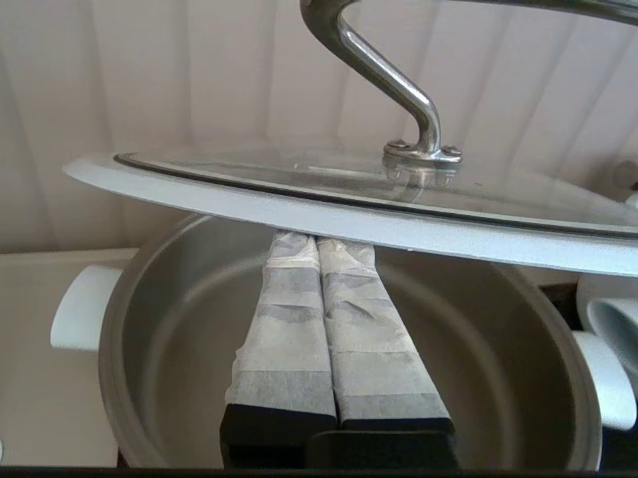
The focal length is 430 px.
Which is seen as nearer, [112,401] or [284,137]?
[112,401]

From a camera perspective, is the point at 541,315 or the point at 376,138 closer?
the point at 541,315

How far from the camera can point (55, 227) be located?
43.6cm

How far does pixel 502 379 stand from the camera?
0.34 meters

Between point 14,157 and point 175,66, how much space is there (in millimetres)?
175

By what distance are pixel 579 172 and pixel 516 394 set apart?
1.149 feet

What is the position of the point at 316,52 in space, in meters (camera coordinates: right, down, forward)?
(-0.004, -0.180, 0.424)

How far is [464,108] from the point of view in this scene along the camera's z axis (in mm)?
481

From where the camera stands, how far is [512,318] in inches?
13.57

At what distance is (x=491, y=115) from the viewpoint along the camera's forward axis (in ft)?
1.61

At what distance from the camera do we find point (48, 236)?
1.443 feet

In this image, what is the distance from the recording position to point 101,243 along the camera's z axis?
460 millimetres

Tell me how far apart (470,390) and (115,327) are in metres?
0.27

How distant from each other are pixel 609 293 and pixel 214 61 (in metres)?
0.43

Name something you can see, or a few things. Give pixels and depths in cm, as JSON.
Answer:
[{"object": "open steel pot", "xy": [170, 345], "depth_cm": 34.2}]

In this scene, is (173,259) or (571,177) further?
(571,177)

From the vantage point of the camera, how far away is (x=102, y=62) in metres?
0.36

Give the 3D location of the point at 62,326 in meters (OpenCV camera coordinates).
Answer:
(-0.176, 0.061, 0.284)
